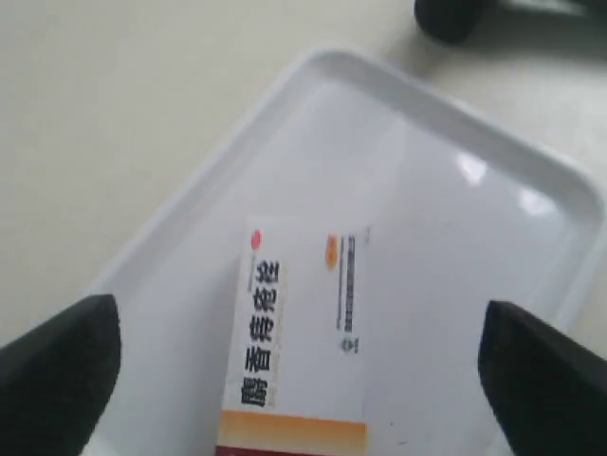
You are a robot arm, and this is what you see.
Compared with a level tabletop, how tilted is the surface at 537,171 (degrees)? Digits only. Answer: 12
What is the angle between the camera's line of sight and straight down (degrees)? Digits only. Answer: 23
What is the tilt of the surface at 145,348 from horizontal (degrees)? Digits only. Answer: 0
